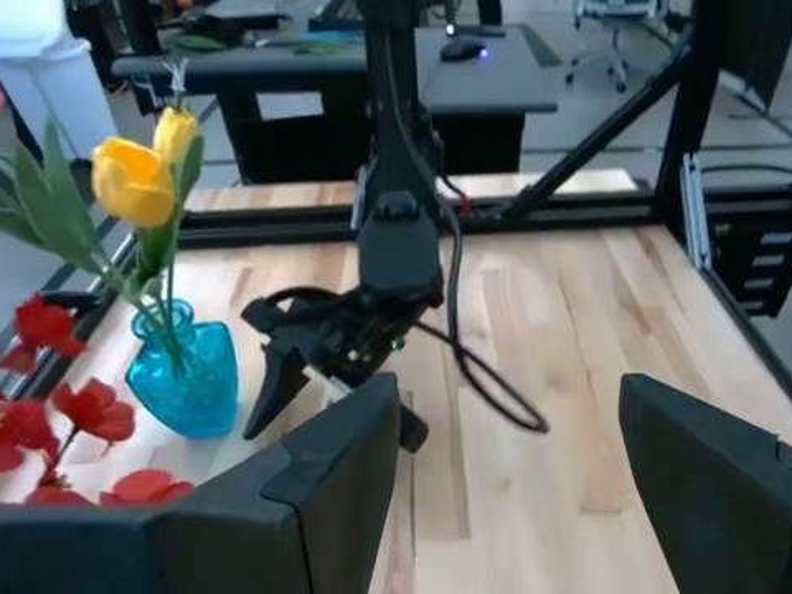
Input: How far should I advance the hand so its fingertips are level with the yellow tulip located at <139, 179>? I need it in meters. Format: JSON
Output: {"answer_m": 0.172}
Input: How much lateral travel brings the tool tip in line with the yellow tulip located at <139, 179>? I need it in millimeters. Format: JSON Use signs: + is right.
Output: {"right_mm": -172}
